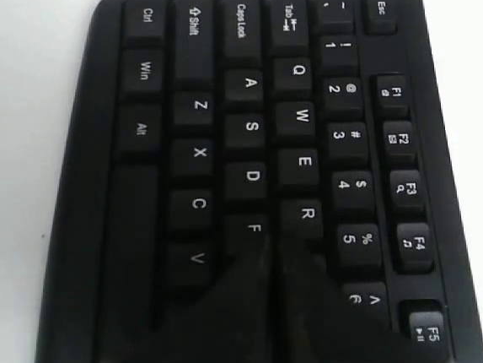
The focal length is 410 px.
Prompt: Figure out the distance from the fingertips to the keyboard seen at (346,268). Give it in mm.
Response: approx. 30 mm

